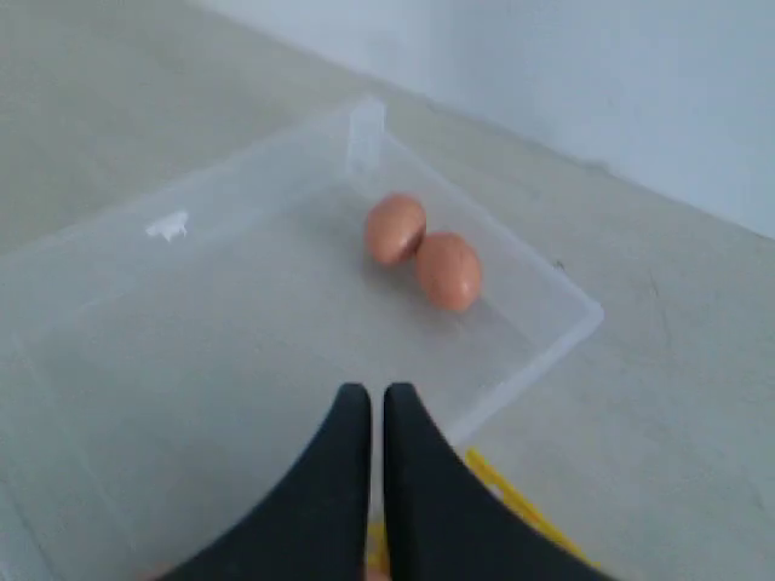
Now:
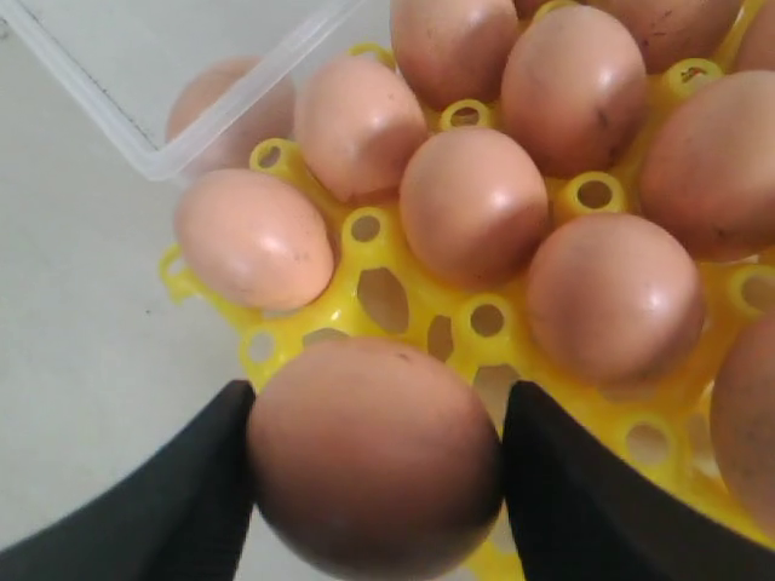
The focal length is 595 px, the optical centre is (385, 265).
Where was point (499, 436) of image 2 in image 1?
on the gripper
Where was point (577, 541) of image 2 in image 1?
on the gripper
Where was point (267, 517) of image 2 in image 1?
on the gripper
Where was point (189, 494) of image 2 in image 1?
on the gripper
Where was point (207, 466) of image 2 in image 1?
on the gripper
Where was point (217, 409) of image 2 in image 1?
on the gripper
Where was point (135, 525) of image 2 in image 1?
on the gripper
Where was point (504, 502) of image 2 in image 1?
on the gripper
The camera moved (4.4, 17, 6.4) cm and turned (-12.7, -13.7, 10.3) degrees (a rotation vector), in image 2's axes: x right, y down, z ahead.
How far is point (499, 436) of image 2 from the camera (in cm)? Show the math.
Match in image 1: it moves with the camera, so can't triangulate
Depth by eye ≈ 10.4 cm
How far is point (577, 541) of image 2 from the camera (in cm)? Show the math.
Match in image 1: it moves with the camera, so can't triangulate
Depth by eye ≈ 7.5 cm
